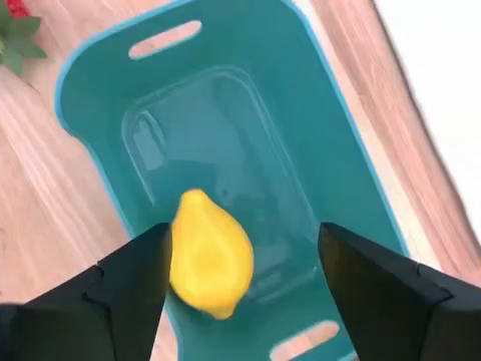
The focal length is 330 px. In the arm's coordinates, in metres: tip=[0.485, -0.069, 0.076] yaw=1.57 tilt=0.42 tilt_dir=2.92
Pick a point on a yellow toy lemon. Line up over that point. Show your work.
Yellow toy lemon: at (212, 259)
Where the gripper would land: (234, 231)
Gap right in the picture ≈ -0.009 m
Gap up in the picture ≈ -0.012 m
Picture right, in the arm's axes = (cos(yaw), sin(yaw)) = (cos(1.57), sin(1.57)) = (0.001, 1.000)
Picture up, in the arm's axes = (-sin(yaw), cos(yaw)) = (-1.000, 0.001)
Move = gap right · picture right + gap up · picture up = -0.009 · (0.001, 1.000) + (-0.012) · (-1.000, 0.001) = (0.012, -0.009) m
Goal = tip + move = (0.485, -0.069) + (0.012, -0.009) = (0.497, -0.078) m
Distance to move = √(0.012² + (-0.009)²) = 0.015 m
Lined up to begin with (within 0.02 m)? 0.015 < 0.02, so yes
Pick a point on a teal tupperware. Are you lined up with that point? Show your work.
Teal tupperware: at (214, 115)
Where the gripper would land: (234, 231)
Gap right in the picture ≈ -0.005 m
Gap up in the picture ≈ 0.060 m
Picture right, in the arm's axes = (cos(yaw), sin(yaw)) = (cos(1.57), sin(1.57)) = (0.001, 1.000)
Picture up, in the arm's axes = (-sin(yaw), cos(yaw)) = (-1.000, 0.001)
Move = gap right · picture right + gap up · picture up = -0.005 · (0.001, 1.000) + 0.060 · (-1.000, 0.001) = (-0.060, -0.005) m
Goal = tip + move = (0.485, -0.069) + (-0.060, -0.005) = (0.425, -0.074) m
Distance to move = √((-0.060)² + (-0.005)²) = 0.060 m
Lined up (within 0.02 m)? 0.060 ≥ 0.02, so no
